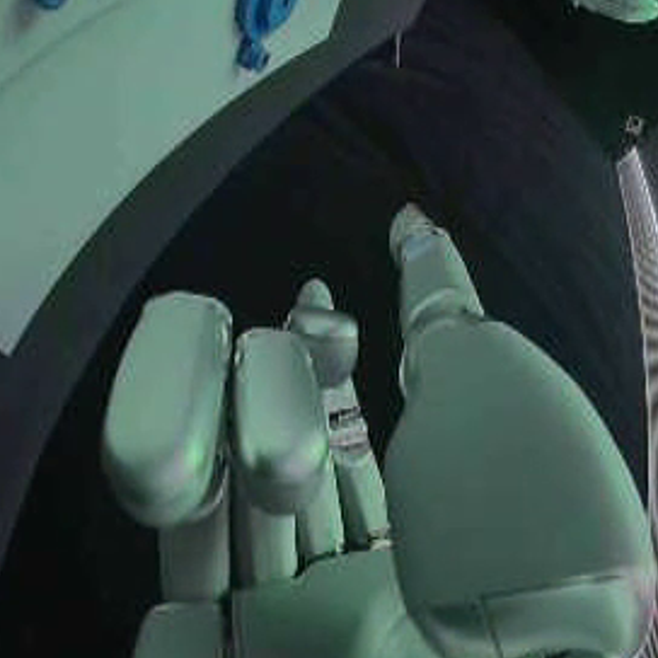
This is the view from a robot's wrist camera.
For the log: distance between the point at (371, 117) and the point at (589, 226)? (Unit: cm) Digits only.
122.3

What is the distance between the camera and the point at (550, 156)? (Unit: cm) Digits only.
131.2

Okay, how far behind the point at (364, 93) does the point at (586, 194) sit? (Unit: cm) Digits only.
42.3

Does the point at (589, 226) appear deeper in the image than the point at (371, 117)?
yes

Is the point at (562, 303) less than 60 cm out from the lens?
no

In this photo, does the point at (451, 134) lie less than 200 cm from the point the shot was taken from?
yes

